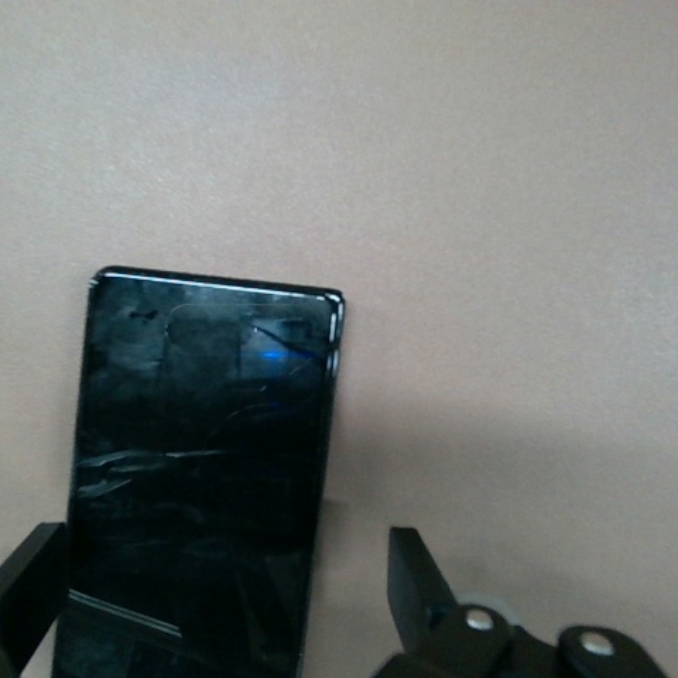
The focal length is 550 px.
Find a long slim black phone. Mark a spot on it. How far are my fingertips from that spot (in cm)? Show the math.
Where the fingertips would meet: at (233, 540), depth: about 16.4 cm
Long slim black phone: at (202, 468), depth: about 14.8 cm
Ahead = object depth - fingertip depth = 14.8 - 16.4 = -1.6 cm
Right of the fingertips: about -0.7 cm
Down from the fingertips: about -2.5 cm
Distance = sqrt(ahead^2 + right^2 + down^2) = sqrt((-1.6)^2 + (-0.7)^2 + (-2.5)^2) = 3.0 cm
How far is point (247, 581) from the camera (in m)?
0.15
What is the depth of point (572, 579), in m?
0.16
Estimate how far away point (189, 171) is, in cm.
16.0
